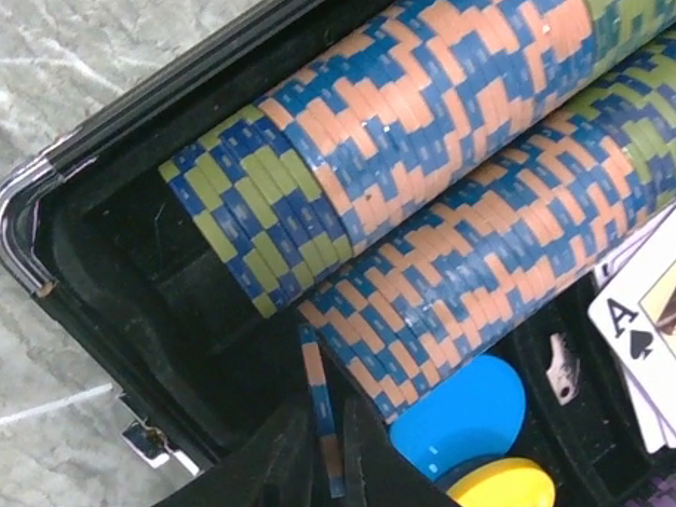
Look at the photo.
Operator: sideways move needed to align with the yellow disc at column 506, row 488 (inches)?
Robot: right: 2.2 in
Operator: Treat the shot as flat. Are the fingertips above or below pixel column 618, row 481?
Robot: above
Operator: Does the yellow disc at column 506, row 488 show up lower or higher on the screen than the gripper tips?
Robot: lower
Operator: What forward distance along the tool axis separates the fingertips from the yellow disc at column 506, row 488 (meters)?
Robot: 0.013 m
